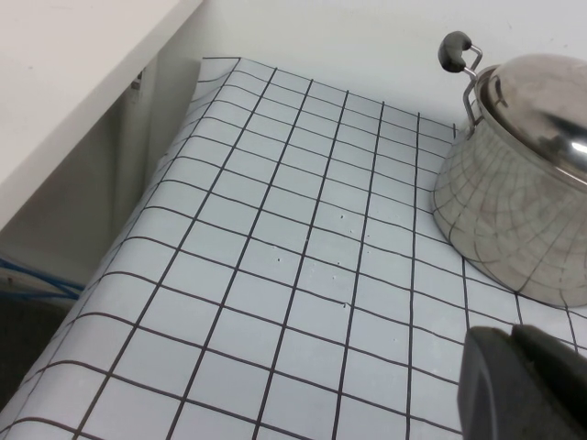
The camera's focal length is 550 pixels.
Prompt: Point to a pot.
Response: (514, 225)

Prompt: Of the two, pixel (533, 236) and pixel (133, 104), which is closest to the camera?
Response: pixel (533, 236)

